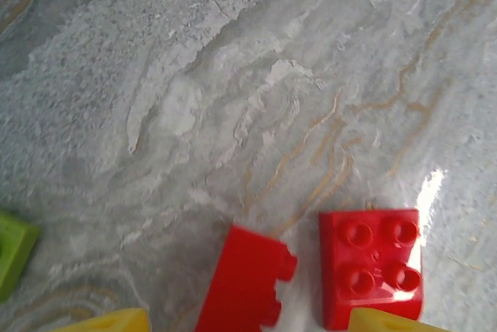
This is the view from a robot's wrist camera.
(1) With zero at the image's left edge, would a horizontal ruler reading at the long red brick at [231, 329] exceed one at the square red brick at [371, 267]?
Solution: no
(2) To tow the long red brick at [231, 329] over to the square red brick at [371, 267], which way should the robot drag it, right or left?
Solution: right
